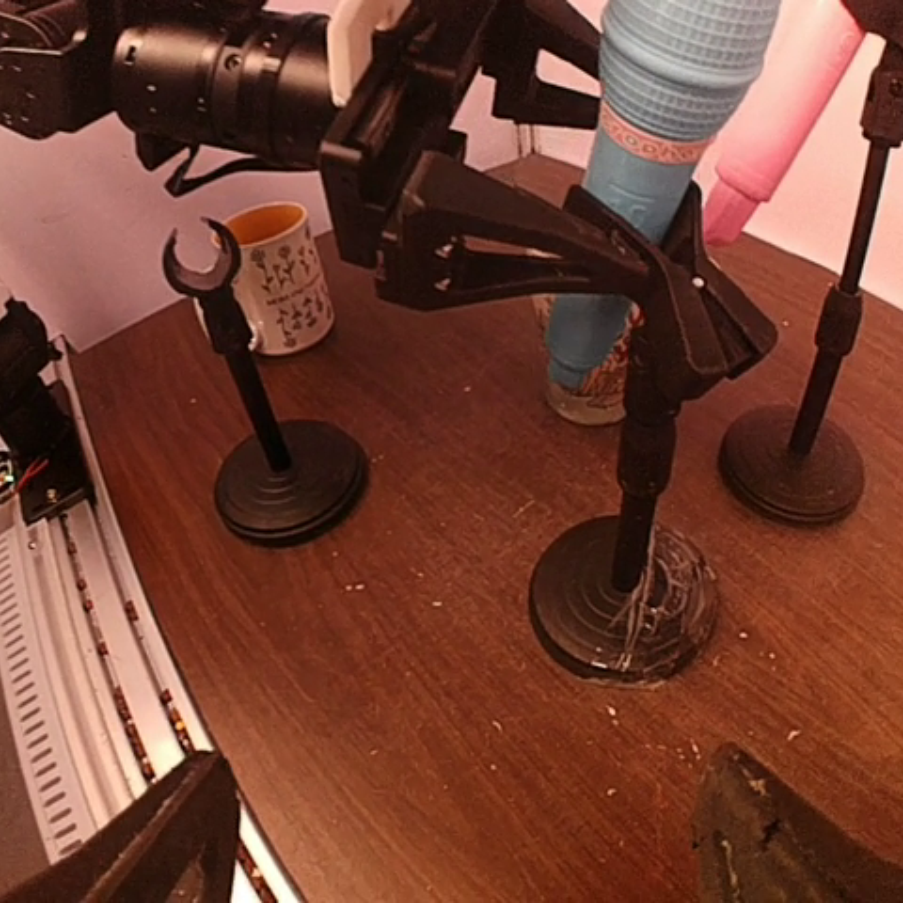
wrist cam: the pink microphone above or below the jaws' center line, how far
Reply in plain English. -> That's 11.7 cm up, gripper frame.
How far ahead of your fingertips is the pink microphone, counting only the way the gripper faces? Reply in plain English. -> Around 21.9 cm to go.
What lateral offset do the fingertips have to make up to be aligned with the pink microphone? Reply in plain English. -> 14.0 cm right.
